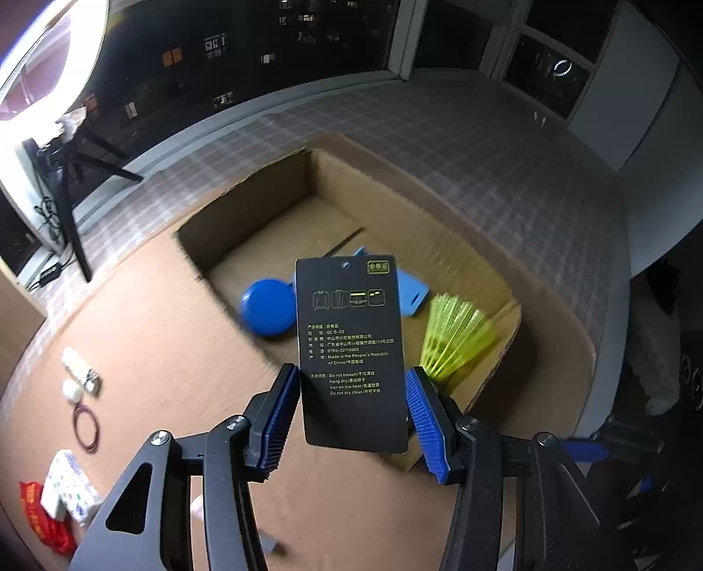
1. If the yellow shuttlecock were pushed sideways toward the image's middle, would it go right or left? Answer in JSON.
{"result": "left"}
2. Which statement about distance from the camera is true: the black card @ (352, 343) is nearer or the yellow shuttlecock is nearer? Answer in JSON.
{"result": "the black card is nearer"}
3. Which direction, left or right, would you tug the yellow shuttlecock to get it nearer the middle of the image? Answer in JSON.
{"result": "left"}
